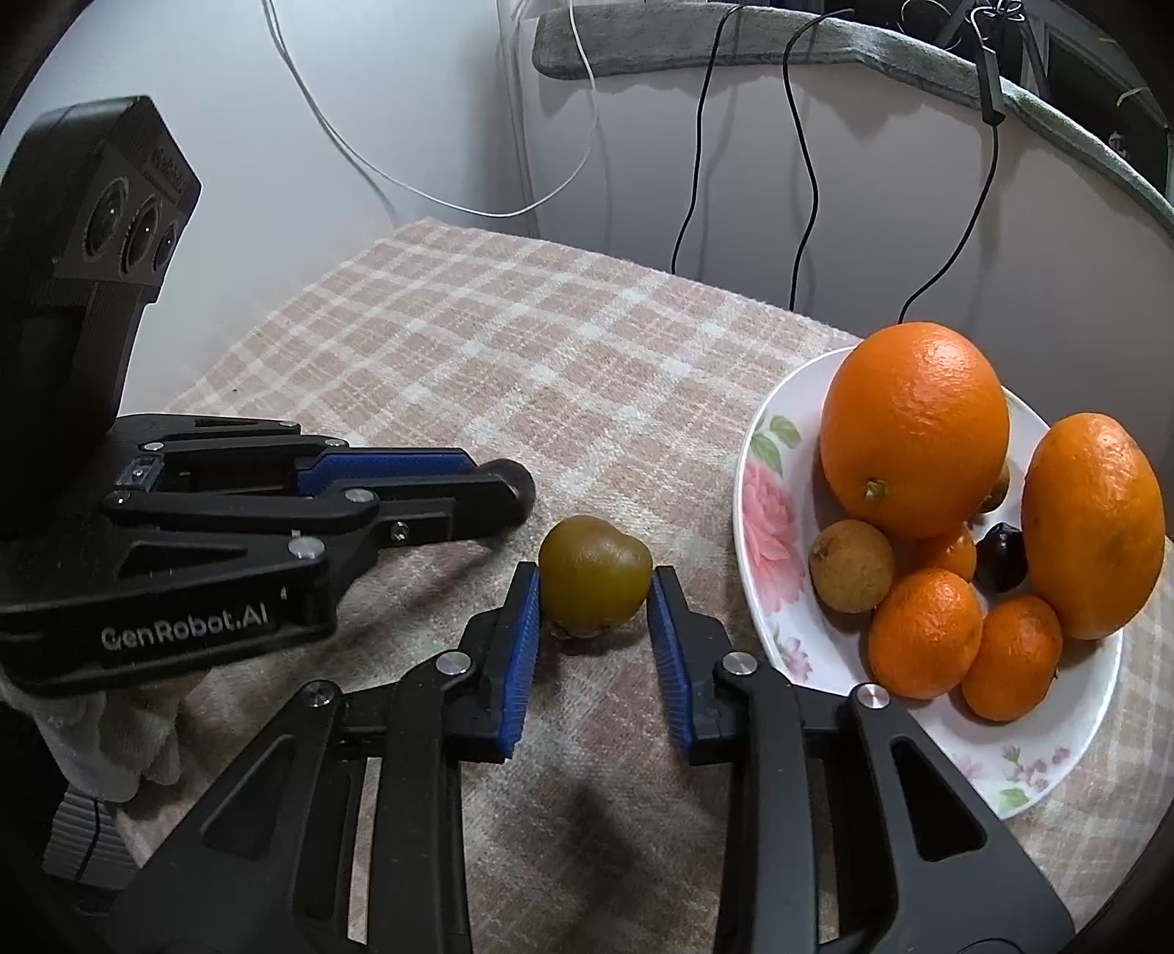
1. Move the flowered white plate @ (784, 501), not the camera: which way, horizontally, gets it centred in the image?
left
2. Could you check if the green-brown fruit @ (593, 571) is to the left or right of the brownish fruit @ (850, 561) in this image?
left
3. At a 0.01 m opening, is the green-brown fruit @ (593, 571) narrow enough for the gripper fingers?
no
